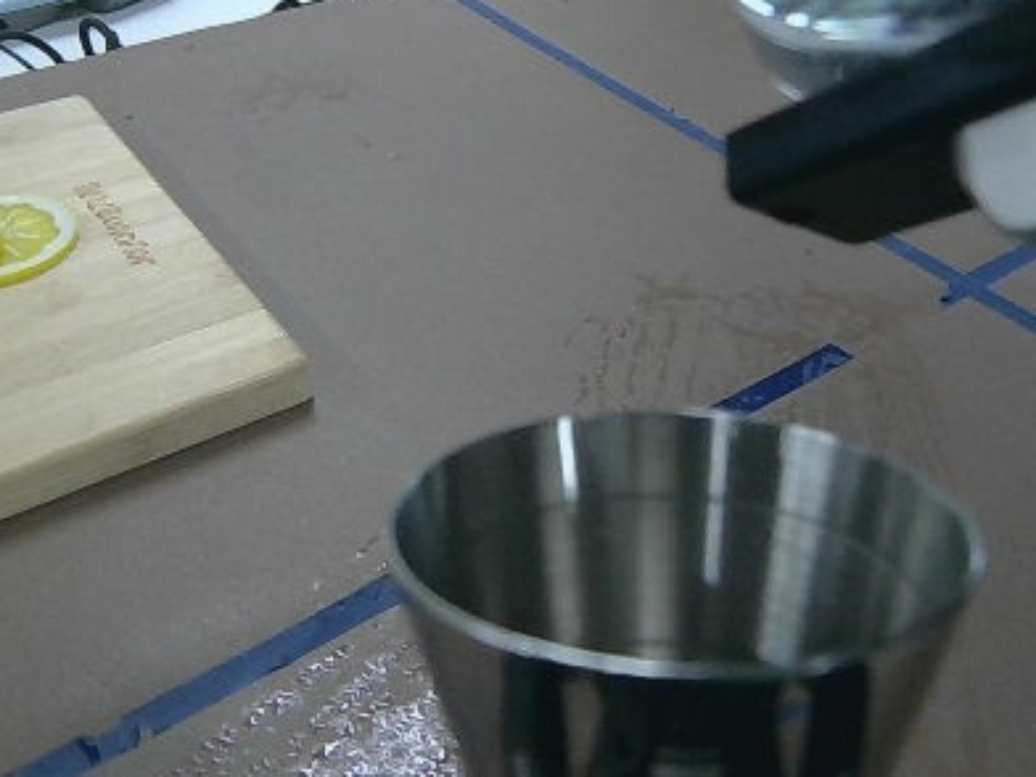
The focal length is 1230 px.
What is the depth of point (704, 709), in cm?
8.3
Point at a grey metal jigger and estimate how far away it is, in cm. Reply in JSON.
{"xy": [685, 614], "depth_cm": 13.0}
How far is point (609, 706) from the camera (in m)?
0.084
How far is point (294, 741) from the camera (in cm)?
30.3
